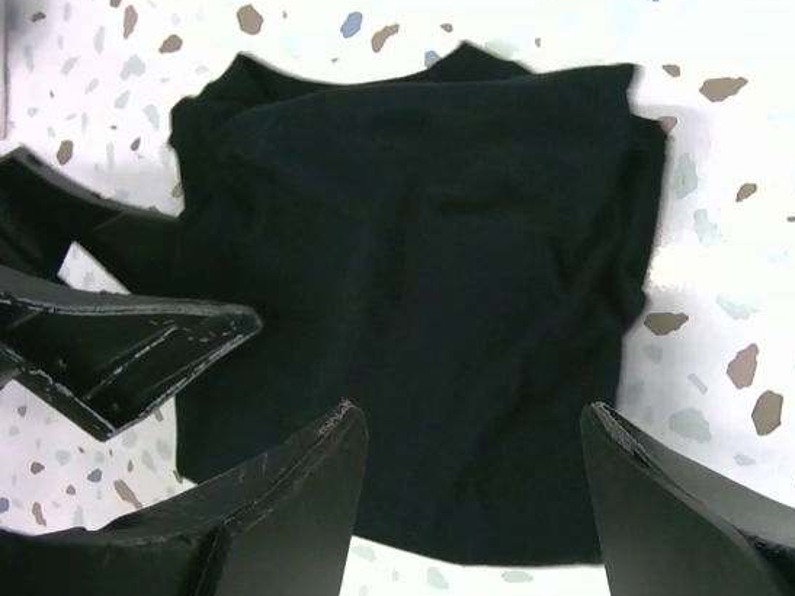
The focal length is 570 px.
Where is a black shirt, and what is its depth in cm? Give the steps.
Location: (422, 253)
Opposite edges: (85, 244), (631, 326)
Size in pixels = √((631 − 85)² + (326 − 244)²) = 552 px
Real size ≈ 29.4 cm
Distance = focal length × real size ÷ size in pixels = 570 × 29.4 ÷ 552 = 30.4 cm
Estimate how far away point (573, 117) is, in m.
0.26
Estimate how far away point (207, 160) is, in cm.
33.0
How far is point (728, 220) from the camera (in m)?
0.26
